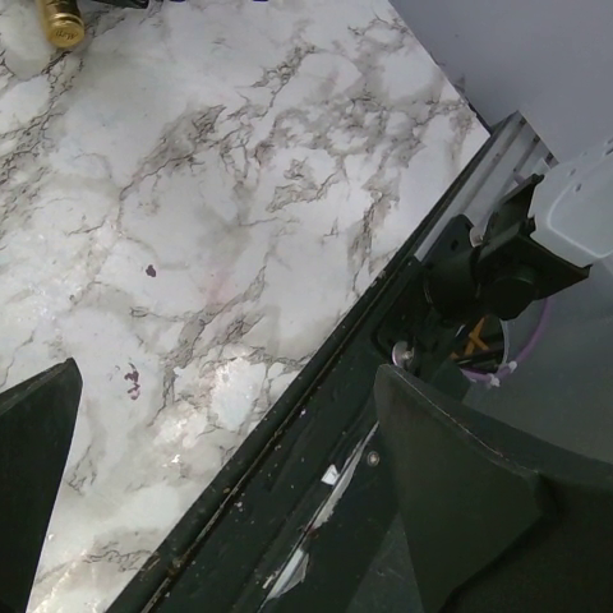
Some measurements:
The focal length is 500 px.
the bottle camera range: 34.1 cm
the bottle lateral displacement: 12.2 cm left
